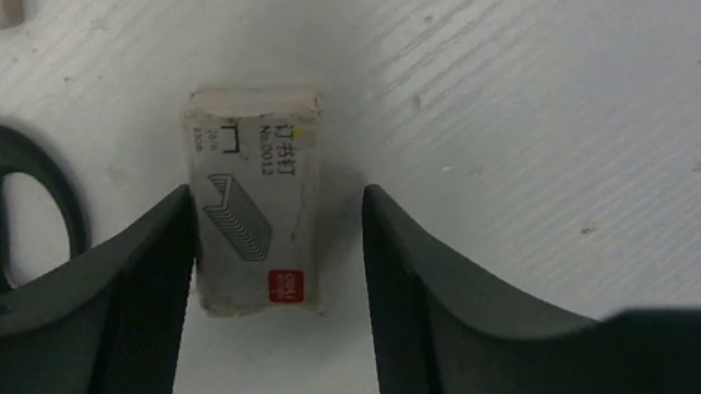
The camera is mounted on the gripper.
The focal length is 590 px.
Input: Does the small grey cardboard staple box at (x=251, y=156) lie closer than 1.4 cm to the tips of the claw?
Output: no
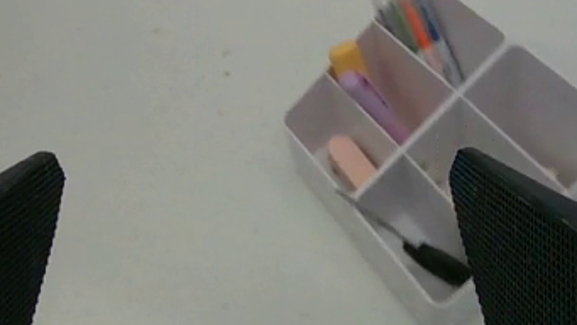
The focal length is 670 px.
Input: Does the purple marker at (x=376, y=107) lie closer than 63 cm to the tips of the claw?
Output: yes
